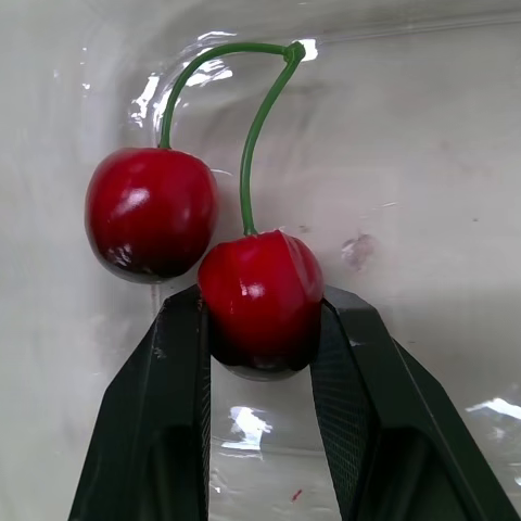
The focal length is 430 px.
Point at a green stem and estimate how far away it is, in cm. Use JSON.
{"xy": [295, 51], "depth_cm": 9.4}
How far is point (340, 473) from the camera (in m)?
0.074
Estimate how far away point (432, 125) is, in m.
0.090
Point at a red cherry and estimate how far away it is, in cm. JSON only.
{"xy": [150, 217], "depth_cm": 8.3}
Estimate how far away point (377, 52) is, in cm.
9.1
